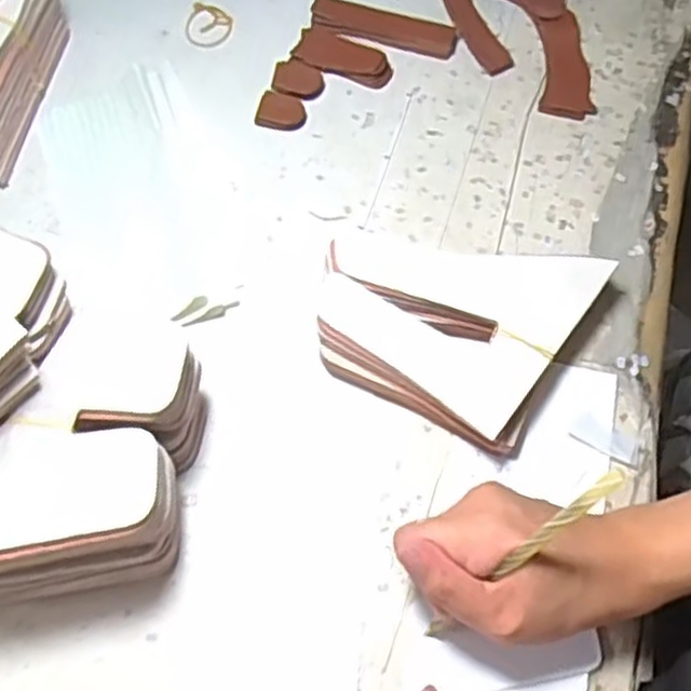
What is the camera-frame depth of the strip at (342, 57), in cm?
64.8
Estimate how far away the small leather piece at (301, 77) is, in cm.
63.8
